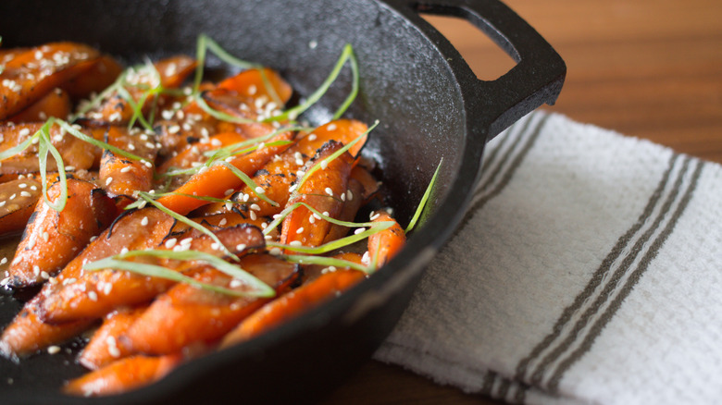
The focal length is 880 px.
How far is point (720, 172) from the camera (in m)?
0.399
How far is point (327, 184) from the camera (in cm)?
34.4
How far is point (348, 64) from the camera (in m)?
0.421
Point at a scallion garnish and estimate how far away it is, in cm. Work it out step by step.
Location: (157, 274)
Opposite edges: (85, 264), (244, 292)
Apparent size = sqrt((244 - 85)^2 + (292 - 264)^2) = 161 px
Physical size ≈ 5.5 cm
Distance = focal length * physical size / apparent size = 880 * 5.5 / 161 = 30.1 cm
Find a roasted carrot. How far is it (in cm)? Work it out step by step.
Location: (135, 285)
Opposite edges: (43, 314), (259, 229)
Apparent size = sqrt((259 - 43)^2 + (314 - 229)^2) = 232 px
Physical size ≈ 8.0 cm
Distance = focal length * physical size / apparent size = 880 * 8.0 / 232 = 30.3 cm
